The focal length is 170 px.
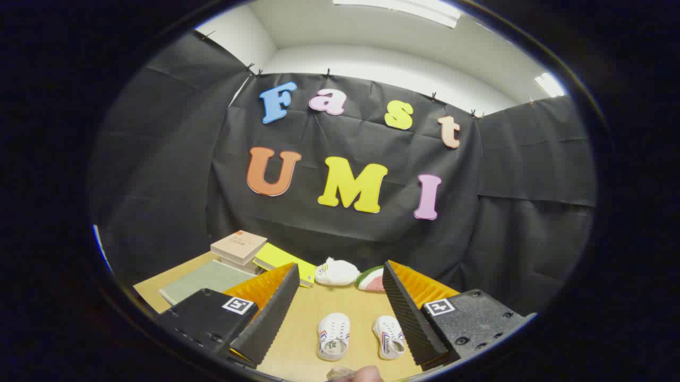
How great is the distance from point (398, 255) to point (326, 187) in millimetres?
639

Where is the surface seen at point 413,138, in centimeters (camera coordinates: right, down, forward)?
(44.7, -42.5, 99.7)

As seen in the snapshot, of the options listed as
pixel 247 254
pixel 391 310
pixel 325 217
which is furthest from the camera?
pixel 325 217

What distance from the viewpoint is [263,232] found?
909mm

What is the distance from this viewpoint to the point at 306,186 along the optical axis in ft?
3.126

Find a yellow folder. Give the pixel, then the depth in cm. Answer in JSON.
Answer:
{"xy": [279, 259], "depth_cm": 62.8}

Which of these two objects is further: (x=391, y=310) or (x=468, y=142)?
(x=468, y=142)

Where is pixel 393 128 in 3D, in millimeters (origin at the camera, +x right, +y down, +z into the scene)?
(313, -487, 990)

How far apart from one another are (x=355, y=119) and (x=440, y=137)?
1.997ft

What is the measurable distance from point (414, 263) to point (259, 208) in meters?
1.032

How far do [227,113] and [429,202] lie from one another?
1585 mm

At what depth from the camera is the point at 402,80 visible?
101.1 cm

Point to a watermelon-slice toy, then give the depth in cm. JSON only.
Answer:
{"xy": [371, 279], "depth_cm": 64.0}

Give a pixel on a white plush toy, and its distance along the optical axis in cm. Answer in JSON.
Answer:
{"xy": [336, 272], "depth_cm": 63.9}

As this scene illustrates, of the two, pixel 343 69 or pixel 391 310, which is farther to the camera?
pixel 343 69

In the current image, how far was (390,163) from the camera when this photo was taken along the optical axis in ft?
3.218

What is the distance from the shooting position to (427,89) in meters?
1.018

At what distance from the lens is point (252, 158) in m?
0.948

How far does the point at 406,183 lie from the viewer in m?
0.980

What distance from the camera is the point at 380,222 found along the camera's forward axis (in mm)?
951

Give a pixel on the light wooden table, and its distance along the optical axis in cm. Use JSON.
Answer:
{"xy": [356, 302], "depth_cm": 52.7}
